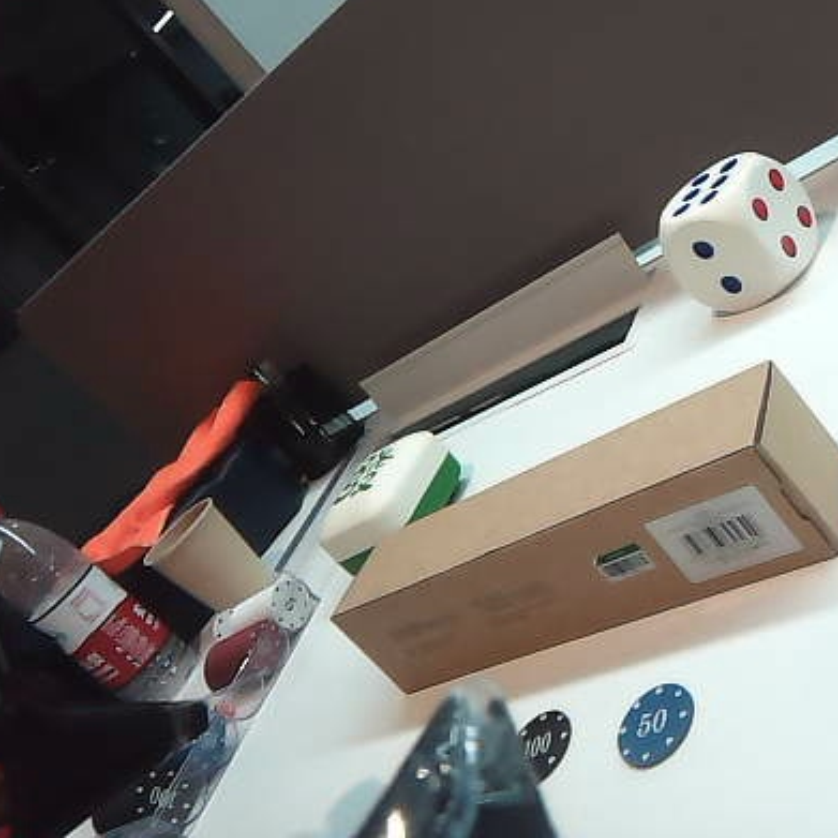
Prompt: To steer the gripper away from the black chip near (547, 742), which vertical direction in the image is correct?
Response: up

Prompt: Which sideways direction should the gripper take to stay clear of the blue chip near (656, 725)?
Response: left

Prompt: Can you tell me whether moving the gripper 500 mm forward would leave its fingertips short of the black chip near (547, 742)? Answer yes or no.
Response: No.

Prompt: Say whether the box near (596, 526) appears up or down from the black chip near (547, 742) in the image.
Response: up

